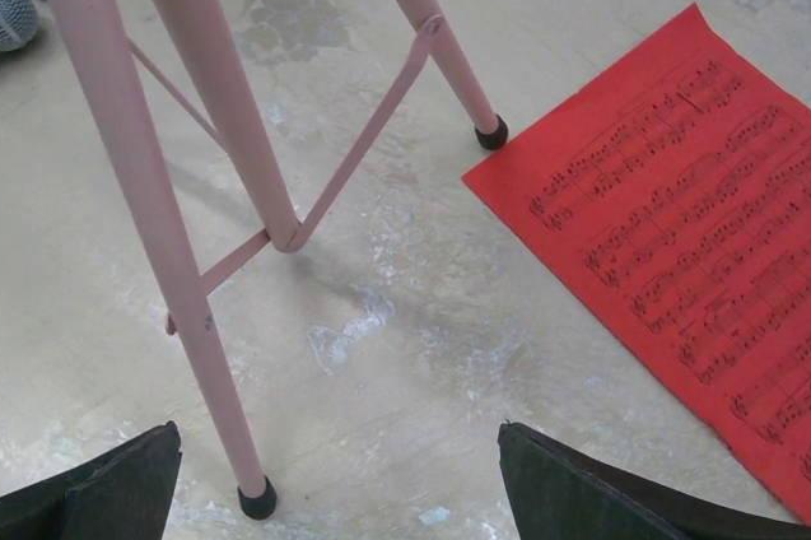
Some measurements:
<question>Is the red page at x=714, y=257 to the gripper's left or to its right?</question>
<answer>right</answer>
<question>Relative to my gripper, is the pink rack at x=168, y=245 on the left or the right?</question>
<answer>left</answer>
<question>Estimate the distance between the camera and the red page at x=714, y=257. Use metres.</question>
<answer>0.331m</answer>
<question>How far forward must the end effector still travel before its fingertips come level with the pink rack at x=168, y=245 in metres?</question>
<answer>0.048m</answer>
